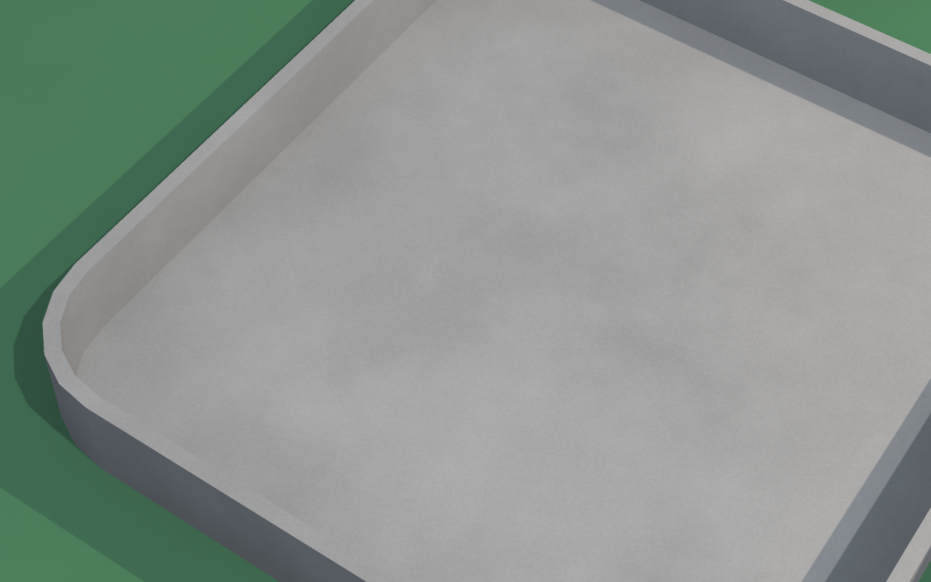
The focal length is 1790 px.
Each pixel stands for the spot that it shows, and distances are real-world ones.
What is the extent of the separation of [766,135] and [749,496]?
13.7 cm

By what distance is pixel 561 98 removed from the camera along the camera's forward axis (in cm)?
58.4

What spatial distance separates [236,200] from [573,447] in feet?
0.443

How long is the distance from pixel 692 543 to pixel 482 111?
169mm

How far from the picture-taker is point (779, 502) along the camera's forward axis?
1.607 feet

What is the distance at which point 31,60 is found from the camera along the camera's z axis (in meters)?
0.595

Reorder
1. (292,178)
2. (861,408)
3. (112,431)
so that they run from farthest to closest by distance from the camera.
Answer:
(292,178) → (861,408) → (112,431)

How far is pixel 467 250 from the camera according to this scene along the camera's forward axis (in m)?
0.543

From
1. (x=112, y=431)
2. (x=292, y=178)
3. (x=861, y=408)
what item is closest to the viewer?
(x=112, y=431)

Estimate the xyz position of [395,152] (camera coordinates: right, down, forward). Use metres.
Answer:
(-0.022, -0.044, 0.568)

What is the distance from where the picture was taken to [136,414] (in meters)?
0.504

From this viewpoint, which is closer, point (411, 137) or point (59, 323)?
point (59, 323)

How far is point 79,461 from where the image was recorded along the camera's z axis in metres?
0.497

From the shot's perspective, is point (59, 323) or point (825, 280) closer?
point (59, 323)

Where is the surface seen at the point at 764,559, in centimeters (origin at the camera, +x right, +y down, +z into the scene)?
(8.0, 7.2, 47.9)

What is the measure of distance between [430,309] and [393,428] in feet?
0.143

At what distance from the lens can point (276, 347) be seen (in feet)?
1.703

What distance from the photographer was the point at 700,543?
0.481m

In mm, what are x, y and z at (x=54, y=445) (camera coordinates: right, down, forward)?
(-115, 43, 500)

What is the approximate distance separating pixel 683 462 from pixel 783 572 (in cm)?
4.2

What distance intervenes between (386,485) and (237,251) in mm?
95

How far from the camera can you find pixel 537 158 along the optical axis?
56.7 centimetres
